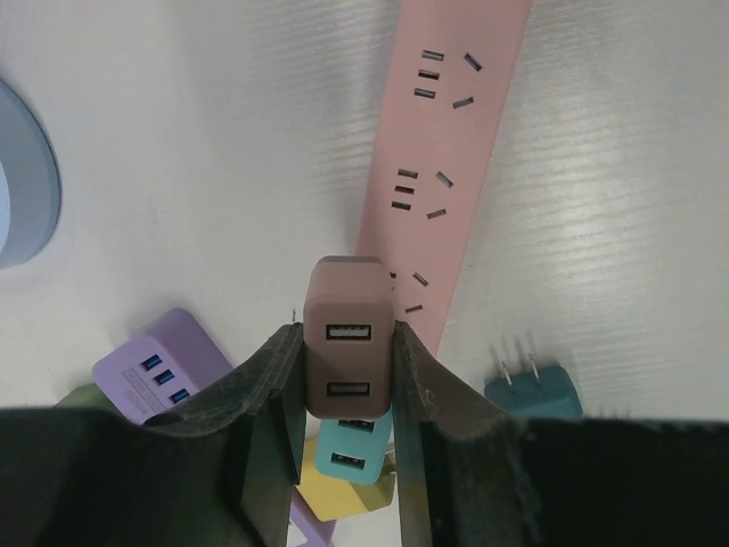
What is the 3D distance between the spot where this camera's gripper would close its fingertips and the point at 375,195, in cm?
5.6

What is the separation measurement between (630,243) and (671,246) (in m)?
0.017

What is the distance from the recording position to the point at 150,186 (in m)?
0.217

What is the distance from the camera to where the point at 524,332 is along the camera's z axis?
217mm

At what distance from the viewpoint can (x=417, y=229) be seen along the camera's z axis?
0.585ft

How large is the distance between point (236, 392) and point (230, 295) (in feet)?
0.514

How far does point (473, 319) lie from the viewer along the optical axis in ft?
0.716

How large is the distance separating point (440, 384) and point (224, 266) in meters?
0.166

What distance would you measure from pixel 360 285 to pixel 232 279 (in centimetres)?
11.9

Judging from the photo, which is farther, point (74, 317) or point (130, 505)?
point (74, 317)

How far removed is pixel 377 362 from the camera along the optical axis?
0.411 ft

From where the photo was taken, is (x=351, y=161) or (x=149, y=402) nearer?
(x=351, y=161)

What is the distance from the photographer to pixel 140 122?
20.7 cm

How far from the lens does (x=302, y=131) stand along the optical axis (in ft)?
0.653

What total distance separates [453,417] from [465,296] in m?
0.147

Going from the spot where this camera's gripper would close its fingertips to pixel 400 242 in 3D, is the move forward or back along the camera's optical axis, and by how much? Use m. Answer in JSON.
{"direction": "forward", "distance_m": 0.031}

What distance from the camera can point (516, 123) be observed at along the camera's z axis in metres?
0.186

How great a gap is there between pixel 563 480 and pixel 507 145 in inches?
7.08

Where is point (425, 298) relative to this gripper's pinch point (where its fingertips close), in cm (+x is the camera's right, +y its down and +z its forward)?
(2.8, -0.8, 3.9)

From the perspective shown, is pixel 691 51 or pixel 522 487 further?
pixel 691 51

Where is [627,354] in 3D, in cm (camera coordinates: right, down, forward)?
(12.5, 3.7, 21.4)

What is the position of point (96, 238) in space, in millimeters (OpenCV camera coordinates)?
(-143, -20, 232)

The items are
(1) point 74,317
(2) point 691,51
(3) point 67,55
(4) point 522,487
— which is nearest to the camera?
(4) point 522,487

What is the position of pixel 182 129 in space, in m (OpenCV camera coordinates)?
(-0.087, -0.069, 0.206)

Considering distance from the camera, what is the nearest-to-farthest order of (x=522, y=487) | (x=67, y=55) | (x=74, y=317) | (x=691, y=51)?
(x=522, y=487) < (x=691, y=51) < (x=67, y=55) < (x=74, y=317)

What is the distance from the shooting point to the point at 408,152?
169 mm

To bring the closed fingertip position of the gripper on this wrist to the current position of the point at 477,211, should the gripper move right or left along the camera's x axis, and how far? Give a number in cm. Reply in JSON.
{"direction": "right", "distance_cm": 5.3}
